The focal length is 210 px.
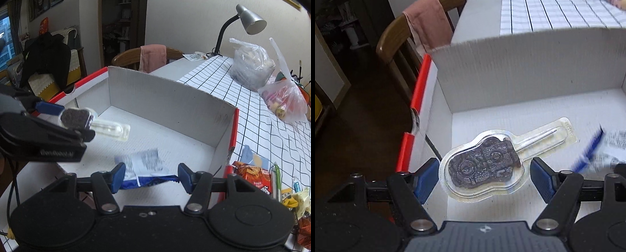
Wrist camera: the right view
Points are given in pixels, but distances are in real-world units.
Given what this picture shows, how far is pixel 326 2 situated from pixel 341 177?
2.761 meters

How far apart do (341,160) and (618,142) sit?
5.113 ft

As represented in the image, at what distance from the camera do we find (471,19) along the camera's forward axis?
0.531 metres

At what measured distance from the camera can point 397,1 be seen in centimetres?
96.2

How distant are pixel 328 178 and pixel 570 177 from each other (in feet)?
5.085

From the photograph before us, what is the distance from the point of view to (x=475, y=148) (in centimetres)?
15.4

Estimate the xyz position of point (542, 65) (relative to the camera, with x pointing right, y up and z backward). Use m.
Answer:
(0.092, 0.077, -0.255)

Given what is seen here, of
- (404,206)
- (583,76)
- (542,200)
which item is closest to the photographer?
(404,206)

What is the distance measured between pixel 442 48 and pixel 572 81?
18.2 centimetres

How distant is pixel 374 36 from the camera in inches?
91.43

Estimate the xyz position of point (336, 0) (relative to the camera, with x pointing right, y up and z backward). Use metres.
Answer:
(-1.965, 1.725, -2.213)

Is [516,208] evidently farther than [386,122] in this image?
No

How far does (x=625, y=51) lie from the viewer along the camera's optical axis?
0.223 metres

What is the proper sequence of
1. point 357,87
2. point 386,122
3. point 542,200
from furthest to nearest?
1. point 357,87
2. point 386,122
3. point 542,200

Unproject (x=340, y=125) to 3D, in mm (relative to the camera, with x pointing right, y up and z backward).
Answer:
(-1078, -14, -1533)

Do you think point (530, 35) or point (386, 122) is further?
point (386, 122)

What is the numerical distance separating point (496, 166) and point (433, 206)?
0.293 ft

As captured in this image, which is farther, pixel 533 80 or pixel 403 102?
pixel 403 102

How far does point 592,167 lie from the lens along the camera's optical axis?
0.156 m

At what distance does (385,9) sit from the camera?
237.0cm

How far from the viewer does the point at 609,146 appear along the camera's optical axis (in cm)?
15.1

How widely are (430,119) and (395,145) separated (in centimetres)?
114.5

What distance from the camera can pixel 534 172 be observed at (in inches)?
5.17
